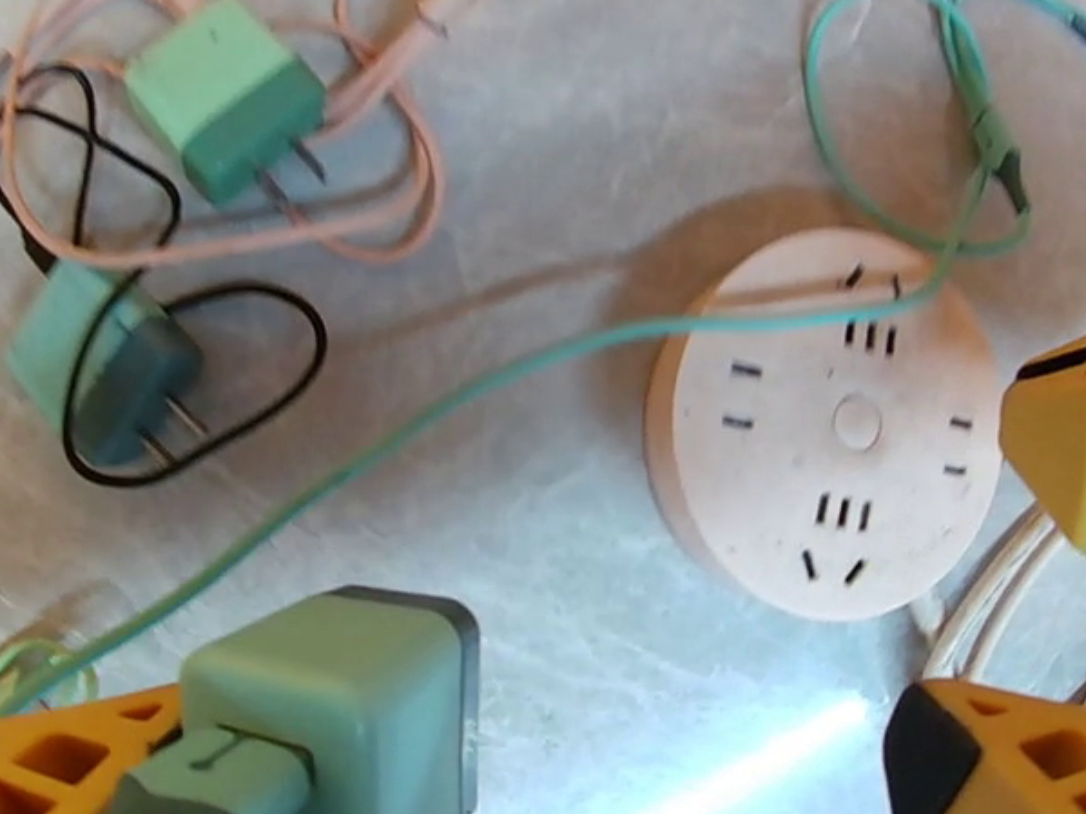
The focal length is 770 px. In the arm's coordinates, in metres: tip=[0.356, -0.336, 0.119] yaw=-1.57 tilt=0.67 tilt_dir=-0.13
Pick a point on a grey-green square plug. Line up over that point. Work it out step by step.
Grey-green square plug: pixel (336, 718)
Going straight down, the gripper lands at: (516, 602)
Gap right in the picture ≈ -0.027 m
Gap up in the picture ≈ 0.007 m, after correcting for the viewing angle (in raw pixels, the point is below the landing spot)
Picture right, in the arm's axes = (cos(yaw), sin(yaw)) = (cos(-1.57), sin(-1.57)) = (0.001, -1.000)
Picture up, in the arm's axes = (-sin(yaw), cos(yaw)) = (1.000, 0.001)
Move = gap right × picture right + gap up × picture up = -0.027 × (0.001, -1.000) + 0.007 × (1.000, 0.001) = (0.007, 0.027) m
Target = tip + move = (0.356, -0.336) + (0.007, 0.027) = (0.363, -0.309) m
Length of the move = √(0.007² + 0.027²) = 0.028 m
Lined up already (within 0.02 m)? 0.028 ≥ 0.02, so no
